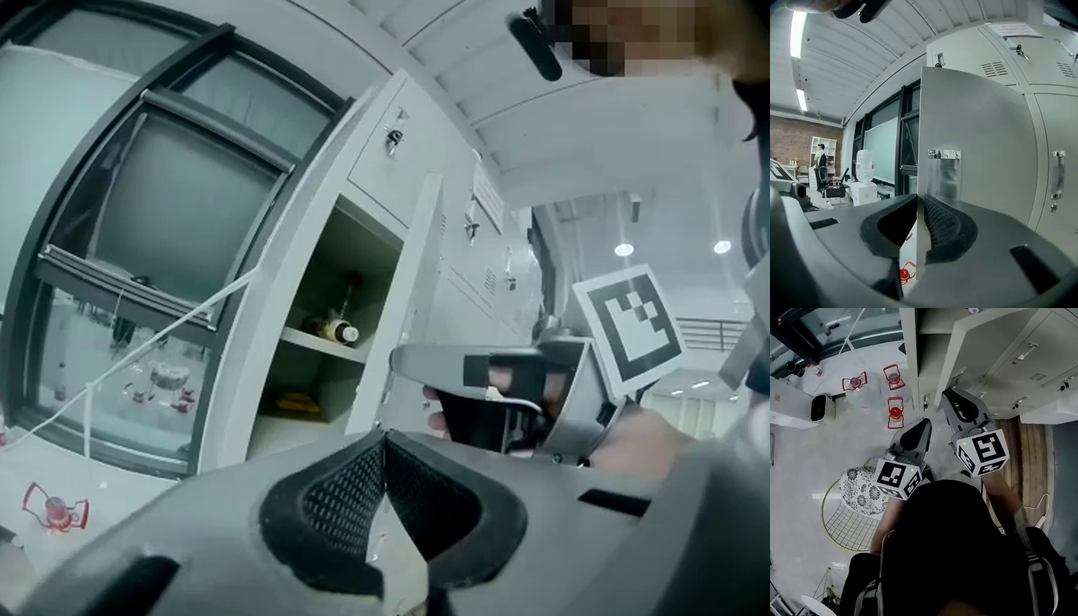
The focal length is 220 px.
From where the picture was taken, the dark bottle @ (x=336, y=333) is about 48.4 cm away.
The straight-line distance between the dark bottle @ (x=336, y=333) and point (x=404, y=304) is 33.2 cm.
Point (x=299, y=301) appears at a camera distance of 63.3 cm.
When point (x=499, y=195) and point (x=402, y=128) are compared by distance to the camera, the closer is point (x=402, y=128).
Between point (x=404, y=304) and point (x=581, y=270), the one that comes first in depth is point (x=404, y=304).
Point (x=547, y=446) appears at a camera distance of 8.5 cm.
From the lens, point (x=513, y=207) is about 162.5 cm away.
